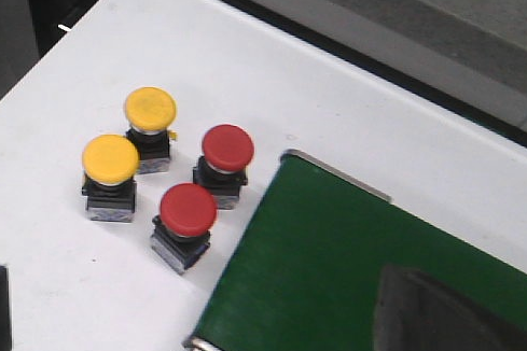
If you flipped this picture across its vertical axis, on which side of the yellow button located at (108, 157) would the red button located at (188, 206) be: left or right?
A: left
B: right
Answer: A: left
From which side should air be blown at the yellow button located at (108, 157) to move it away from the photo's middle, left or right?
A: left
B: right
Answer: B: right
